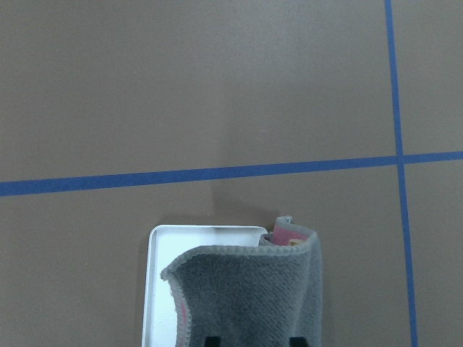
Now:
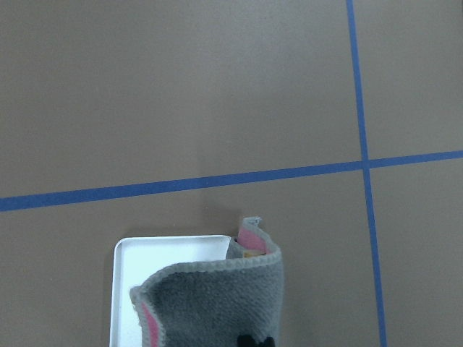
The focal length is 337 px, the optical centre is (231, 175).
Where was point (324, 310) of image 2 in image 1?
[355, 308]
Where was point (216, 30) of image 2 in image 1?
[254, 16]
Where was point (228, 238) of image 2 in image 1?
[262, 230]
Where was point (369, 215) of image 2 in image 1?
[403, 211]
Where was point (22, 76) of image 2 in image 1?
[62, 57]
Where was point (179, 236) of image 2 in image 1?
[213, 225]
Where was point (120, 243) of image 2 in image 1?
[155, 231]
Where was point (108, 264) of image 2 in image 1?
[143, 251]
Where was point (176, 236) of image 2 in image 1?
[209, 225]
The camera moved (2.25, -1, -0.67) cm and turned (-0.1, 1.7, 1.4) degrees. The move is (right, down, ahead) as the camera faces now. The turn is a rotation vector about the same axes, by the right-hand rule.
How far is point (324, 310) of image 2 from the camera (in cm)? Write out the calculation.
In image 1: (355, 308)
Lens distortion: small
Corrected for the turn = (355, 308) rotated by (0.1, -1.7, -1.4) degrees = (347, 303)
Shift in x = 347 - 324 = 23 px
Pixels from centre = 347 - 231 = 116 px
Depth = (focal length * move right - pixels from centre * move ahead) / shift = (337 * 2.25 - 116 * (-0.67)) / 23 = (758.25 - (-77.72)) / 23 = 835.97 / 23 = 36.3 cm
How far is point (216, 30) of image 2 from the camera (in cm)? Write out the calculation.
In image 1: (254, 16)
Lens distortion: small
Corrected for the turn = (254, 16) rotated by (0.1, -1.7, -1.4) degrees = (240, 15)
Shift in x = 240 - 216 = 24 px
Pixels from centre = 240 - 231 = 9 px
Depth = (focal length * move right - pixels from centre * move ahead) / shift = (337 * 2.25 - 9 * (-0.67)) / 24 = (758.25 - (-6.03)) / 24 = 764.28 / 24 = 31.8 cm
